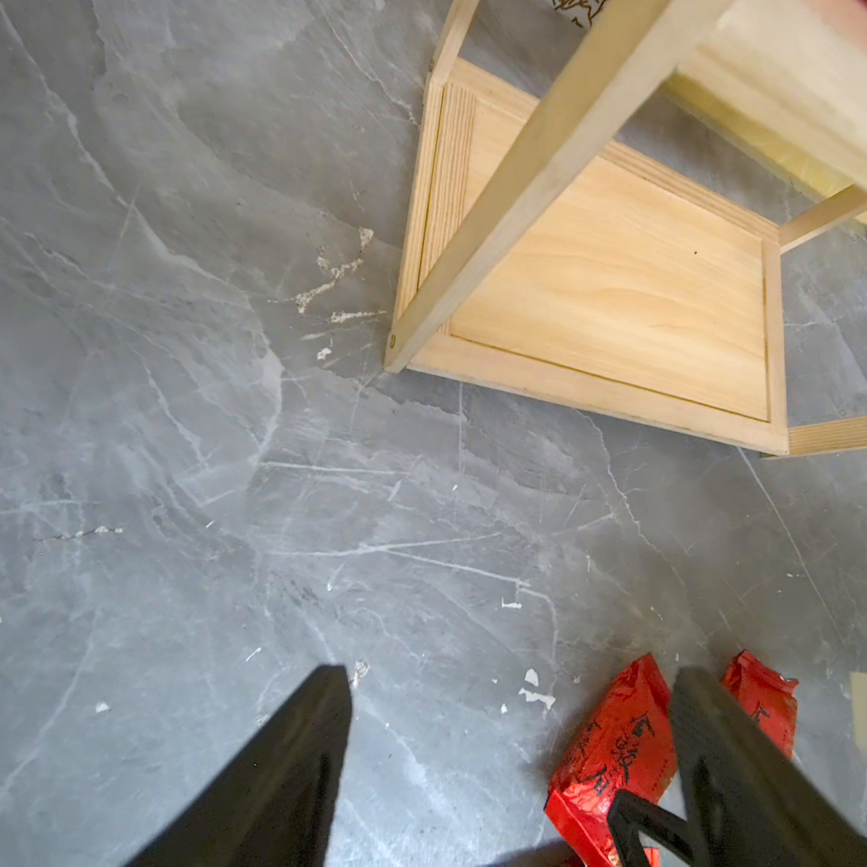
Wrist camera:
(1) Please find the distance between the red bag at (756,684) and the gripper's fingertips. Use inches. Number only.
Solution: 11.8
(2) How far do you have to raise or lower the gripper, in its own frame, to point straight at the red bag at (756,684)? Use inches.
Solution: down 7.9
